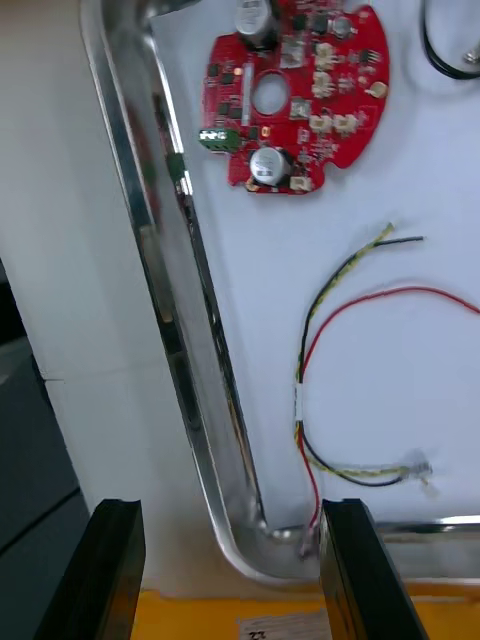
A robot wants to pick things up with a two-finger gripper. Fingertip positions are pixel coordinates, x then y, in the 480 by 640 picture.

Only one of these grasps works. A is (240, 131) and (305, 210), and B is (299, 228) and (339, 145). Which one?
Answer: A

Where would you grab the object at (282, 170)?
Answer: [[257, 206], [295, 124]]

